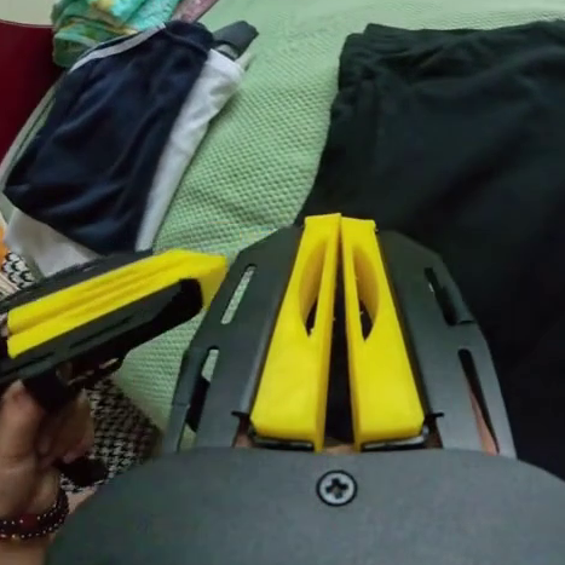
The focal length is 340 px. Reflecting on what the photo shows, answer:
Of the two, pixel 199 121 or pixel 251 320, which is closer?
pixel 251 320

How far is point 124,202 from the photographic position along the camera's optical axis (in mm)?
355

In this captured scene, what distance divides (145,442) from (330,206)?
0.916m

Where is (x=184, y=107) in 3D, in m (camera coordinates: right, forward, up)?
(-0.115, 0.337, 0.187)

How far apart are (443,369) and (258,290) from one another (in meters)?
0.050

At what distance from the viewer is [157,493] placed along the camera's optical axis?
52mm

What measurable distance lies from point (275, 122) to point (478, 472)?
339 mm

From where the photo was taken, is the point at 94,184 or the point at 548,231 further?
the point at 94,184

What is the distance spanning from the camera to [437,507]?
0.145ft

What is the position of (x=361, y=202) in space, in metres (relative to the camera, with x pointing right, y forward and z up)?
(0.058, 0.240, 0.059)

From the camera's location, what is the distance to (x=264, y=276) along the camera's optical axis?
0.309 ft

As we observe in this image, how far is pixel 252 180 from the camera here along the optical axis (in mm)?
315

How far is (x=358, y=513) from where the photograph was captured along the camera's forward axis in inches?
1.83

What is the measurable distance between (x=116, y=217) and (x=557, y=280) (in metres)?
0.414

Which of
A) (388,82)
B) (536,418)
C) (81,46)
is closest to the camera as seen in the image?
(536,418)

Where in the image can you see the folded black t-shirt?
[503, 174]

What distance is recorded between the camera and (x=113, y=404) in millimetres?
765

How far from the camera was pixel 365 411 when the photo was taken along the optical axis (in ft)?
0.213
